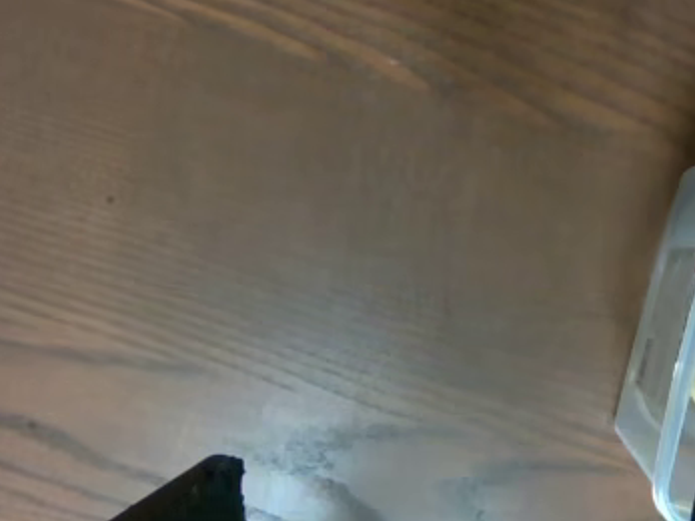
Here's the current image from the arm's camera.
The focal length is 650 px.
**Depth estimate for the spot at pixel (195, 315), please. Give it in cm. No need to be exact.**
38 centimetres

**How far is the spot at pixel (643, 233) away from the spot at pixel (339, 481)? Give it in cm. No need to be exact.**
22 centimetres

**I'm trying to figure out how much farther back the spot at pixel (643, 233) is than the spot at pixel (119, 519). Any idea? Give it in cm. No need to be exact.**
27 centimetres

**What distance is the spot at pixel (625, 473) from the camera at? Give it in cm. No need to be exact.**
36 centimetres

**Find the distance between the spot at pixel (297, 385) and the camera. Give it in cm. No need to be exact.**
37 centimetres

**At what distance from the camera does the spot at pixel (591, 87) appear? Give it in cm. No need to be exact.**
35 centimetres

